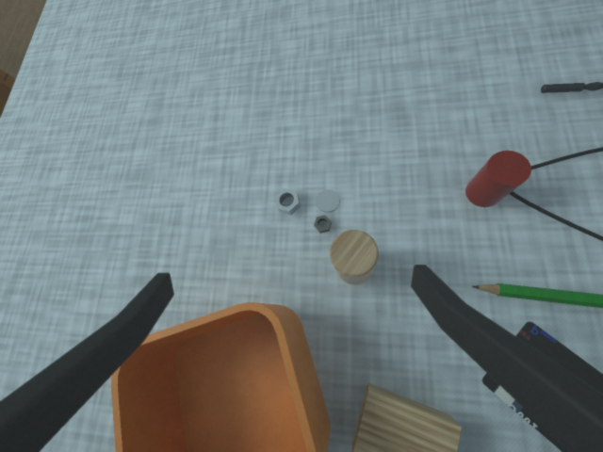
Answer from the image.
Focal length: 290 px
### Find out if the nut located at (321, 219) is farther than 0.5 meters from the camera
nope

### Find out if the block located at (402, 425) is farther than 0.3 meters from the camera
nope

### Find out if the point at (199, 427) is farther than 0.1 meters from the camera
yep

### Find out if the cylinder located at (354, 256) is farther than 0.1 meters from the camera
yep

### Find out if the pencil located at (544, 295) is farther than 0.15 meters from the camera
yep

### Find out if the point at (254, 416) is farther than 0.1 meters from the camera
yep

